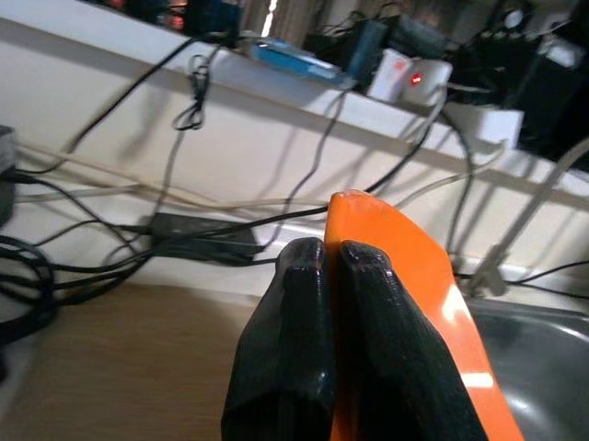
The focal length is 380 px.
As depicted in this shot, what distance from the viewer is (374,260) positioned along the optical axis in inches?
3.12

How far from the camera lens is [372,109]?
468 mm

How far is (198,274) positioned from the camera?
1.459ft

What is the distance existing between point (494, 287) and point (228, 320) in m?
0.435

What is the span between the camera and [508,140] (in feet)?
1.625

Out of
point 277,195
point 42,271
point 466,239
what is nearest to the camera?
point 42,271

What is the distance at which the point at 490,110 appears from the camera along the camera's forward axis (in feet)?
1.580

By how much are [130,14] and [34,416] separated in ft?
1.301

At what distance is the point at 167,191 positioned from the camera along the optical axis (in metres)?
0.470

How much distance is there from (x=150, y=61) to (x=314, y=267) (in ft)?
1.304

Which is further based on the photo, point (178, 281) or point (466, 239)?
point (466, 239)

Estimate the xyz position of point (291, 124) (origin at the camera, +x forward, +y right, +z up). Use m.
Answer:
(0.486, -0.010, 0.128)

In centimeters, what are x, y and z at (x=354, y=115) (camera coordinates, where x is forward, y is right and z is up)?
(46.7, 7.0, 13.4)

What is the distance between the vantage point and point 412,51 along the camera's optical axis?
51.6cm

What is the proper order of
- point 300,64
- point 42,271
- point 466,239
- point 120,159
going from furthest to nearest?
point 466,239, point 120,159, point 300,64, point 42,271

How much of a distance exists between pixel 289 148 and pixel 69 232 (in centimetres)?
28.1

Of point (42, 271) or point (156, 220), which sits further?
point (156, 220)

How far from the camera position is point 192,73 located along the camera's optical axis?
383mm

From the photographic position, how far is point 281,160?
50.6 centimetres

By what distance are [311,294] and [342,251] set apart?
0.068 ft

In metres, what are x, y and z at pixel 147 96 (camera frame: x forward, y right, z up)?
(0.425, -0.173, 0.144)

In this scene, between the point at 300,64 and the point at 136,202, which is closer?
the point at 300,64

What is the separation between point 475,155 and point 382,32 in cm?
21.2
